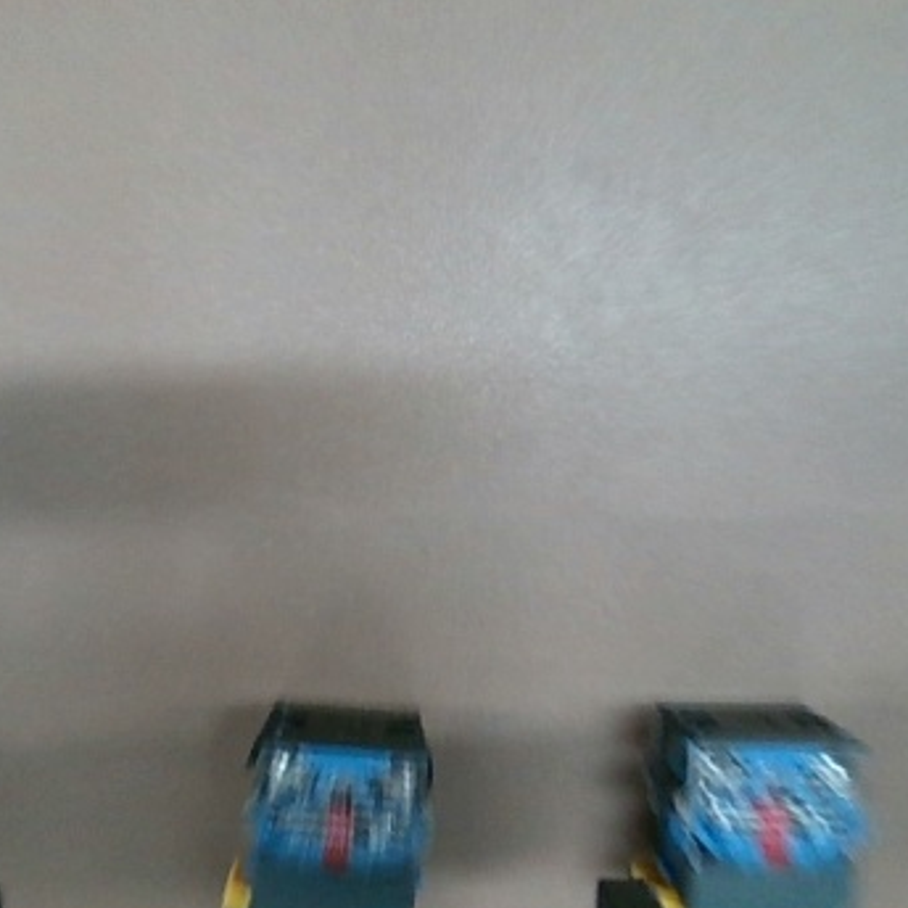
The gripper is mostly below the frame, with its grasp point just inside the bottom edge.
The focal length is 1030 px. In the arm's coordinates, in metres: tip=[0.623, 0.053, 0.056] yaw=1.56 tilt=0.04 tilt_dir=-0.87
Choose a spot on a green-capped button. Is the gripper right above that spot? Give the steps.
Green-capped button: pixel (331, 906)
Where the gripper would land: (312, 834)
Gap right in the picture: about 0.003 m
Gap up in the picture: about -0.014 m
Picture right, in the arm's axes = (cos(yaw), sin(yaw)) = (cos(1.56), sin(1.56)) = (0.011, 1.000)
Picture up, in the arm's axes = (-sin(yaw), cos(yaw)) = (-1.000, 0.011)
Move = gap right * picture right + gap up * picture up = 0.003 * (0.011, 1.000) + (-0.014) * (-1.000, 0.011) = (0.014, 0.003) m
Target = tip + move = (0.623, 0.053) + (0.014, 0.003) = (0.637, 0.056) m
Length of the move = sqrt(0.014^2 + 0.003^2) = 0.014 m
Lined up (within 0.02 m)? 0.014 < 0.02, so yes
